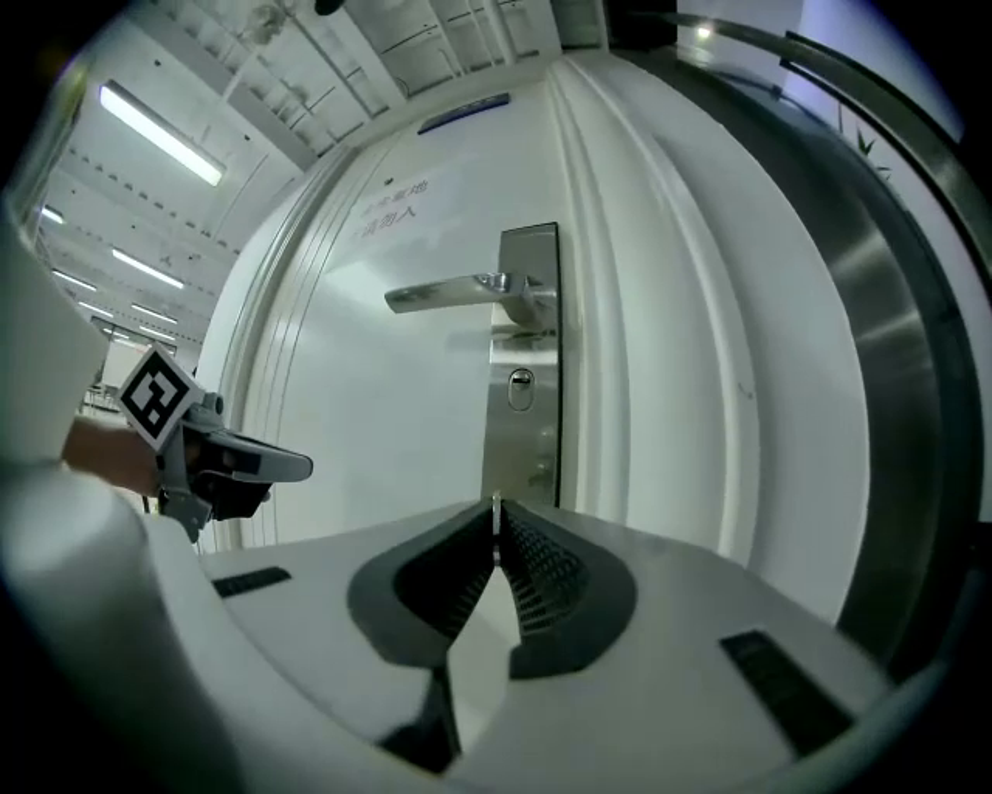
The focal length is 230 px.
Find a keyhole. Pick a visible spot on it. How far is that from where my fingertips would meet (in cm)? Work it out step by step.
Where the fingertips would meet: at (484, 501), depth ≈ 10.7 cm
Keyhole: at (521, 386), depth ≈ 21.3 cm
Forward = object depth - fingertip depth = 21.3 - 10.7 = 10.6 cm
Right of the fingertips ≈ 2.8 cm
Down from the fingertips ≈ -5.7 cm
Distance = sqrt(forward^2 + right^2 + down^2) = sqrt(10.6^2 + 2.8^2 + (-5.7)^2) = 12.4 cm
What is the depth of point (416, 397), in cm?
25.8
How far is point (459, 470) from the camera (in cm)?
22.4
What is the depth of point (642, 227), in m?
0.168
